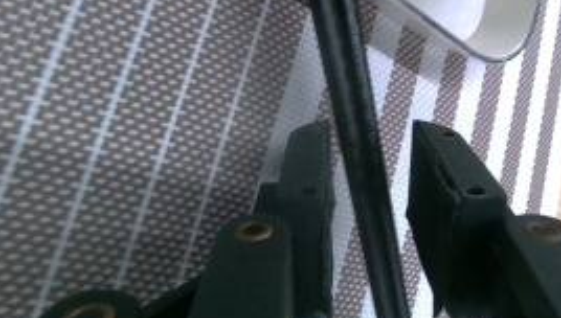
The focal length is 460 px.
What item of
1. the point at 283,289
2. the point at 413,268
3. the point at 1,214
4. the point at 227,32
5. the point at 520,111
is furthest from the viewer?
the point at 520,111

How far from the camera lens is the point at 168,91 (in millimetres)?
103

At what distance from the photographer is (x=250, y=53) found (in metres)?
0.112

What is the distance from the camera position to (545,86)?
18.5 cm

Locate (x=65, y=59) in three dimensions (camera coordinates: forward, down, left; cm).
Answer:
(9.2, -2.0, 4.2)

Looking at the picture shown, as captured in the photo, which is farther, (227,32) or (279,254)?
(227,32)

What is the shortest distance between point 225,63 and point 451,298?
0.232 ft

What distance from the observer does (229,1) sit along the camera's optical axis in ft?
0.356

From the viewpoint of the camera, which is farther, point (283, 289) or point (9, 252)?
point (9, 252)

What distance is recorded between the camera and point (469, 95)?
6.22 inches

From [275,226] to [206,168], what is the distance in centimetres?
4.4

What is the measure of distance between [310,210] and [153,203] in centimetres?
4.5

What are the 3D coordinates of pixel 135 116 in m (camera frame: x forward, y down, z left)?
(0.100, -0.009, 0.031)

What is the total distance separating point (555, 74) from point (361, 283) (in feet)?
0.446

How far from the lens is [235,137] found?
0.112 metres

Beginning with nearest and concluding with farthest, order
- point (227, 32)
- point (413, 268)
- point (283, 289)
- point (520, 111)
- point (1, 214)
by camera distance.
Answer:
point (283, 289)
point (1, 214)
point (227, 32)
point (413, 268)
point (520, 111)

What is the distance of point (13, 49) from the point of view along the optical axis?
88 millimetres

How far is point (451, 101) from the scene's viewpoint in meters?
0.153

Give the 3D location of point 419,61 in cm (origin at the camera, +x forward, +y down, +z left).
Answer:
(14.4, -3.2, -4.6)

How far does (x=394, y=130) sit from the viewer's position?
0.139m

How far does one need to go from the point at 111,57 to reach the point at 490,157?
13.6cm

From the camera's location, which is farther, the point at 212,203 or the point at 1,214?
the point at 212,203

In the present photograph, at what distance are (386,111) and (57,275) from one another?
3.72 inches
